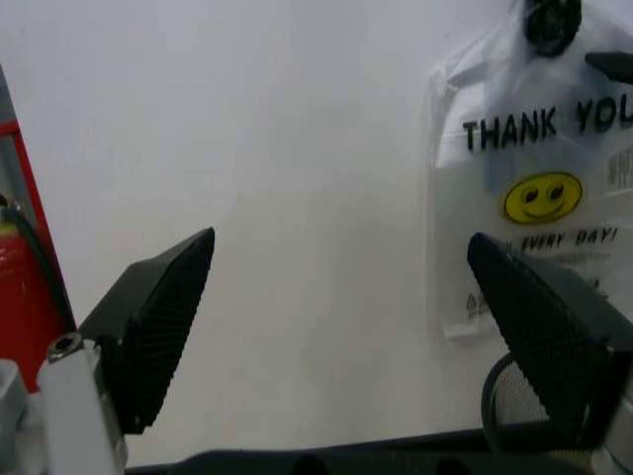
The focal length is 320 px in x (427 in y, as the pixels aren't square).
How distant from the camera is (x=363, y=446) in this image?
59.5 cm

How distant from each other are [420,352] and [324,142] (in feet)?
1.031

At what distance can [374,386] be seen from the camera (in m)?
0.580

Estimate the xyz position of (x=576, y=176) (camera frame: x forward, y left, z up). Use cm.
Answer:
(46.8, -37.7, 7.0)

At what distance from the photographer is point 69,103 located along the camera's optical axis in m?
0.511

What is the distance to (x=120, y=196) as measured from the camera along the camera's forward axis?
0.538 m

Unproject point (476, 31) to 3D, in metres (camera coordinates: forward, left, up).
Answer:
(0.455, -0.226, 0.223)

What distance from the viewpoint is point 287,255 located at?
542mm

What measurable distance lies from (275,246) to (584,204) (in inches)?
18.57

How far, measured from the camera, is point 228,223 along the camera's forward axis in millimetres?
537

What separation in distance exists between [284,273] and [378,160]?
0.207 meters

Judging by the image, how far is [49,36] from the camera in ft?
1.610

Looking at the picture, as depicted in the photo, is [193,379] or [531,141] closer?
[531,141]

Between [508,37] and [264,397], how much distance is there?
0.582 meters

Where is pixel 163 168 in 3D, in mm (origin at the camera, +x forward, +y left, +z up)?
(524, 250, 89)

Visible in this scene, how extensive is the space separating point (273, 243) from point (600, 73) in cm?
50.3

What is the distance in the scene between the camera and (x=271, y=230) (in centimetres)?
53.4

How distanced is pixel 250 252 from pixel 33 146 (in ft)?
1.262

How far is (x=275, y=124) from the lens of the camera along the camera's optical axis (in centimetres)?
49.9
